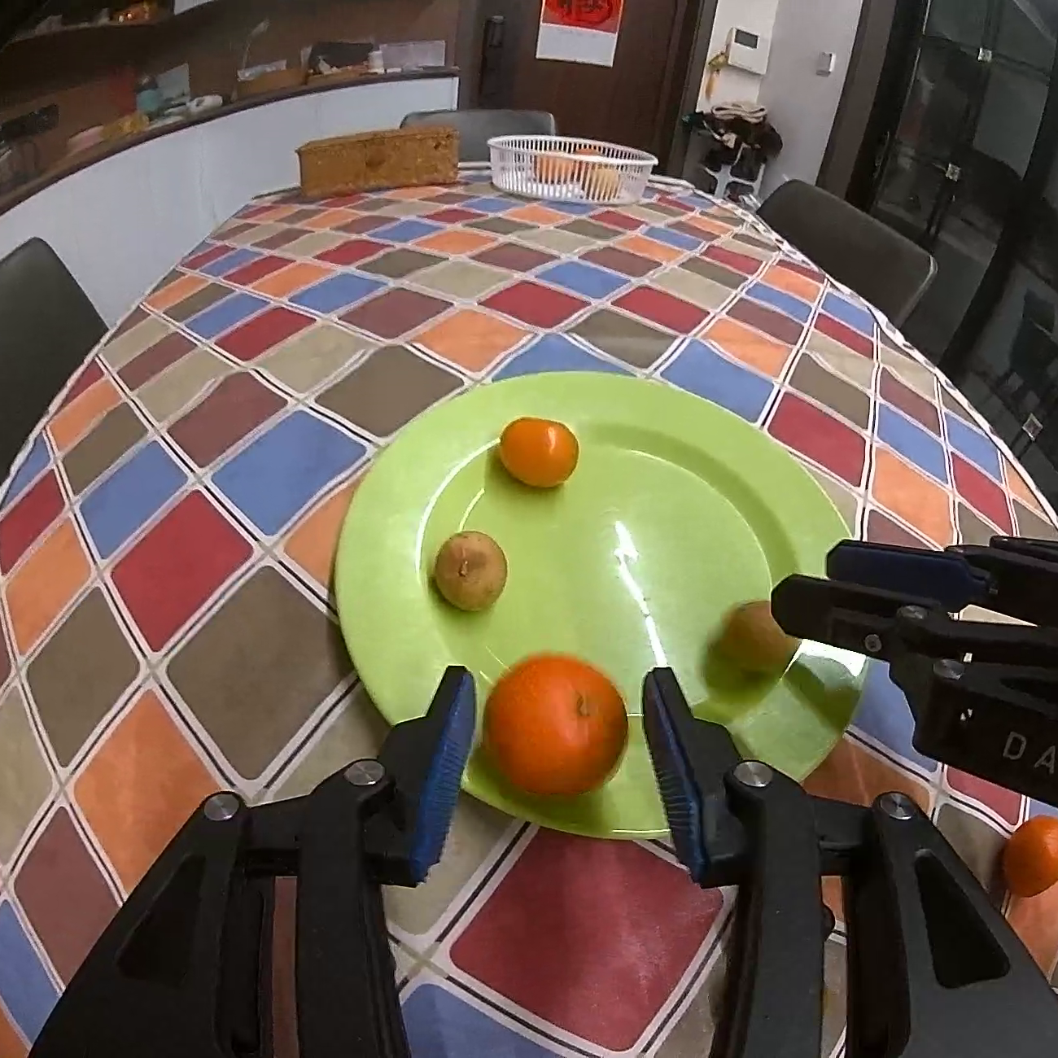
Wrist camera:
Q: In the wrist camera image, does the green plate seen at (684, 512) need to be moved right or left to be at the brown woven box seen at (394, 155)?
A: left
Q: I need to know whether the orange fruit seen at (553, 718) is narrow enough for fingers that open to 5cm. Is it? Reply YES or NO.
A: YES
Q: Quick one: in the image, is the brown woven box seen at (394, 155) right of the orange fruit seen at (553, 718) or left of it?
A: left
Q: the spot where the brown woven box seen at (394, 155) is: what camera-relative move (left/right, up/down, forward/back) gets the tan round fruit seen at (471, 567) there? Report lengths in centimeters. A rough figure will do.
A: left: 22cm / up: 61cm / forward: 38cm
